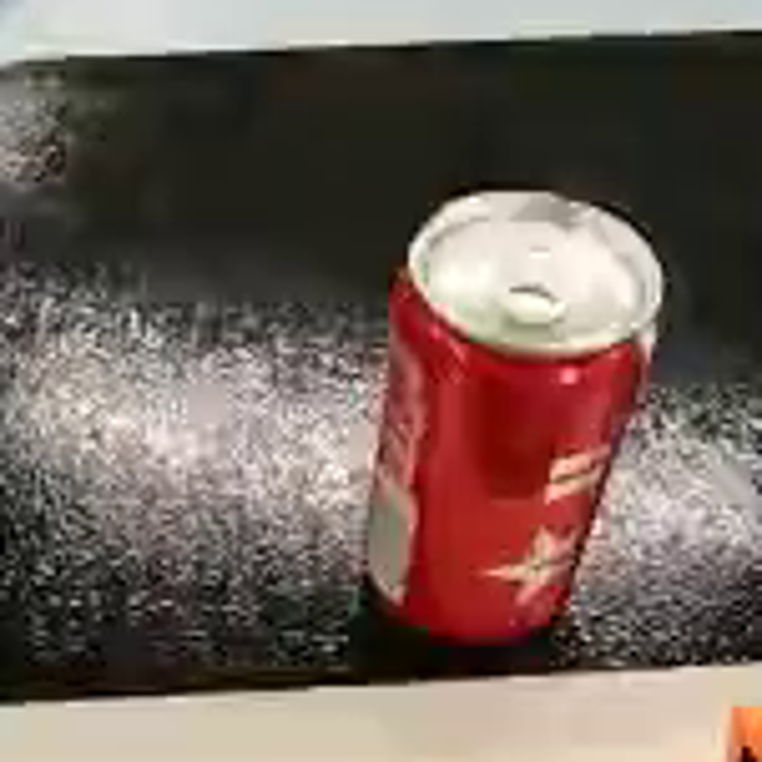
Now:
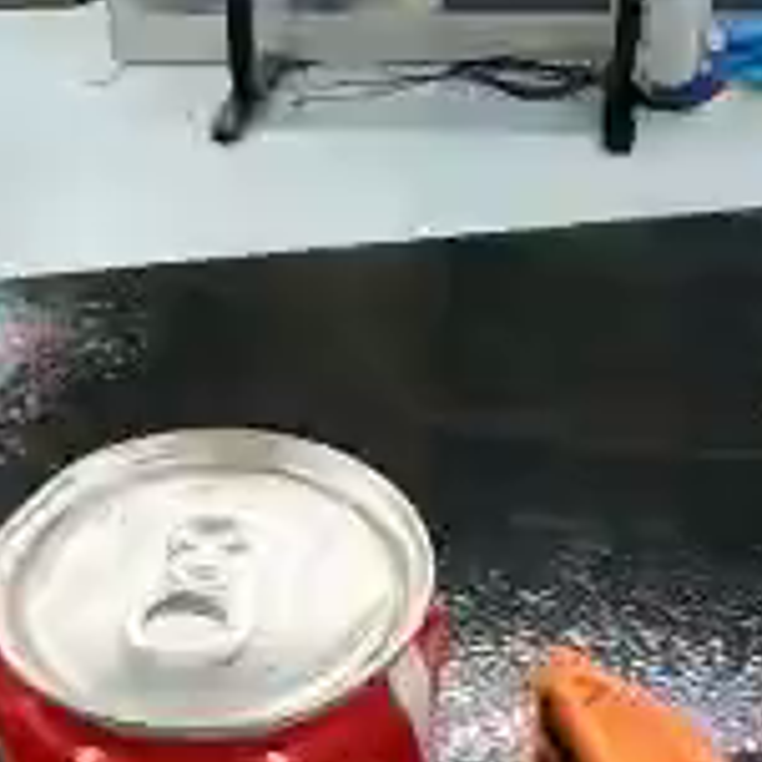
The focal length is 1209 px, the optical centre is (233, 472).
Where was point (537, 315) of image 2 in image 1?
[647, 109]
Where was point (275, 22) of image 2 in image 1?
out of view
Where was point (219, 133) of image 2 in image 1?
out of view
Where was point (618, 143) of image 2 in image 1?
out of view
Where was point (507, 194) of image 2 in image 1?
out of view
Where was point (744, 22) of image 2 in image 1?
out of view
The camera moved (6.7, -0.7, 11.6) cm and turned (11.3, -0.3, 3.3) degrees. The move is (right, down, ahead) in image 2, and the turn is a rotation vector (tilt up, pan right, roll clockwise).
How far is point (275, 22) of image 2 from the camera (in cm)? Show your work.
Match in image 1: out of view, so can't triangulate
Estimated depth ≈ 315.2 cm
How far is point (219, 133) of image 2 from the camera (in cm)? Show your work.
Match in image 1: out of view, so can't triangulate
Estimated depth ≈ 281.7 cm
